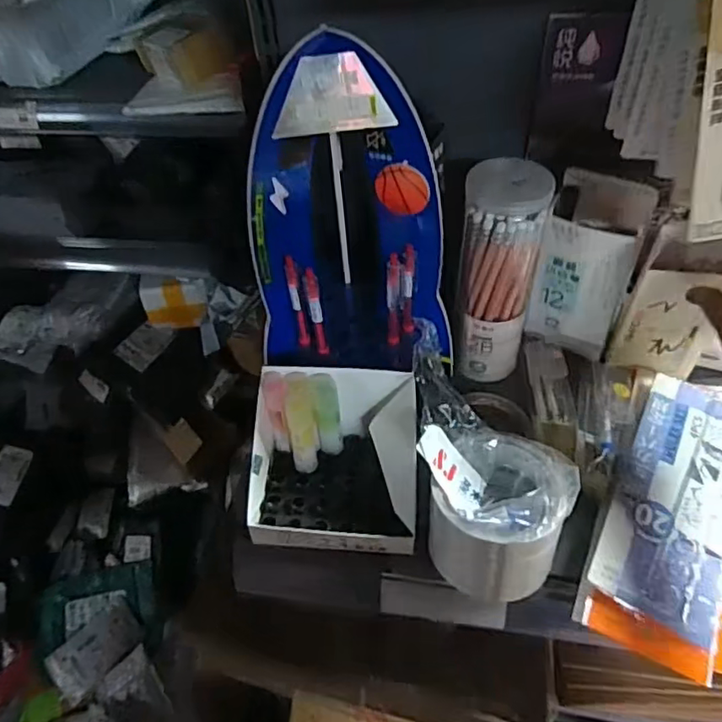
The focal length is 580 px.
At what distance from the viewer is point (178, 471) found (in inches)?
57.81

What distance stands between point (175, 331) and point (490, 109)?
86.6 centimetres

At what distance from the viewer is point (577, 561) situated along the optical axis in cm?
46.0

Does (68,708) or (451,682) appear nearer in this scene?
(451,682)

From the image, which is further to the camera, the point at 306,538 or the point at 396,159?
the point at 306,538

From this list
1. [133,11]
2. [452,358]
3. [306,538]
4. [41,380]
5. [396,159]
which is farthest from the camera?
[41,380]

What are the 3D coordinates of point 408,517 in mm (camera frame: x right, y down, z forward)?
(36, 117, 456)

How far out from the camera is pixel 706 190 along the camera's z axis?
14.23 inches

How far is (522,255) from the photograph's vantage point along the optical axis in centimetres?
47.7

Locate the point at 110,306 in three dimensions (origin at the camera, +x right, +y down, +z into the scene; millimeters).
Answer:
(-564, -128, 1276)

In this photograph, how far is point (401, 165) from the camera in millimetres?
411

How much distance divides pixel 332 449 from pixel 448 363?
0.136 meters

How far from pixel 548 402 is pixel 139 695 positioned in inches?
46.75

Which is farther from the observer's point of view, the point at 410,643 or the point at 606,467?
the point at 410,643

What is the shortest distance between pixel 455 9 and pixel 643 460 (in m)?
0.390

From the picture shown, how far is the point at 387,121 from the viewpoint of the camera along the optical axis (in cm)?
38.7

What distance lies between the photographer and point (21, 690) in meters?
1.330

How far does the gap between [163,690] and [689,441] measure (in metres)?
1.209

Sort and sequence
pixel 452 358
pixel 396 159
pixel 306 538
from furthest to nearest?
pixel 452 358 > pixel 306 538 > pixel 396 159

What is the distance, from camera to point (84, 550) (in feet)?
4.787

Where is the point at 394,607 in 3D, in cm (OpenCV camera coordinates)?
(2.5, 19.1, 47.6)

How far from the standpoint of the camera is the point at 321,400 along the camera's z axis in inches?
19.19

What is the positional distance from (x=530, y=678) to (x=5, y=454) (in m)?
1.404
